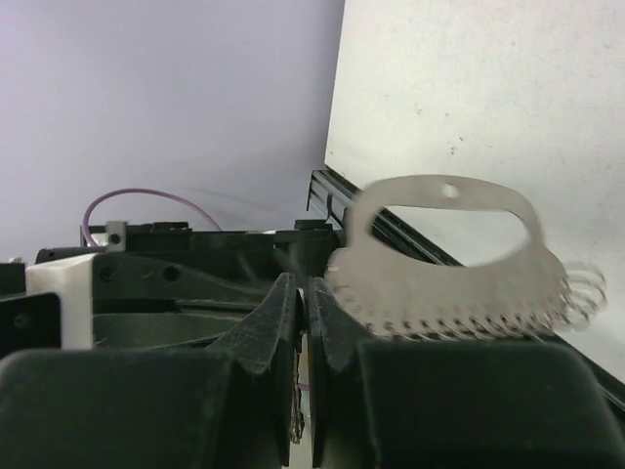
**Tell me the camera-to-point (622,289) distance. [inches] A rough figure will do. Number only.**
10

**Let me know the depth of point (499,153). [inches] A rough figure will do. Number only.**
14

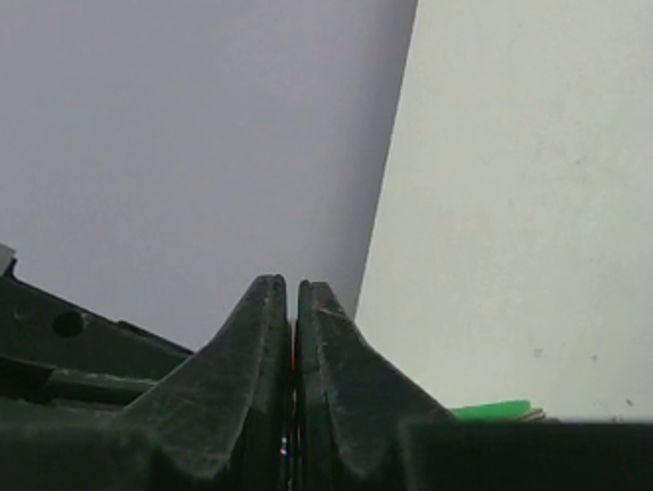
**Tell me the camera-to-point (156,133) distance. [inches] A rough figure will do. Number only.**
30

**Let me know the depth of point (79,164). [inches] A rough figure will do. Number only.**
28

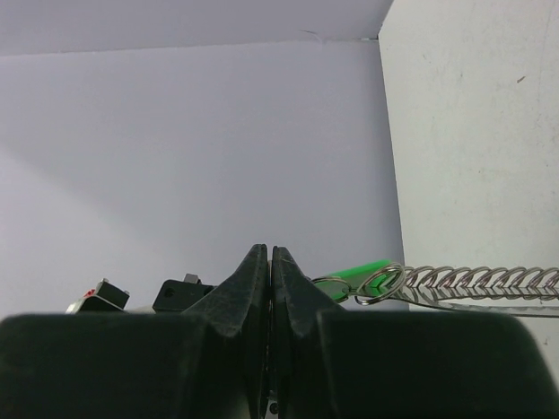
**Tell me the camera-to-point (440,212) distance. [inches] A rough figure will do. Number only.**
23

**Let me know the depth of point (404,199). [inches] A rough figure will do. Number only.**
29

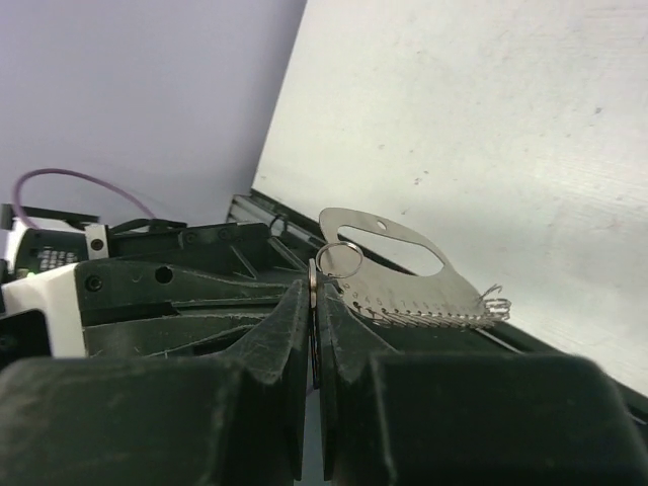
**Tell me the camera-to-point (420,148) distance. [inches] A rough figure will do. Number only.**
20

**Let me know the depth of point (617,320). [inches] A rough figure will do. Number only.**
13

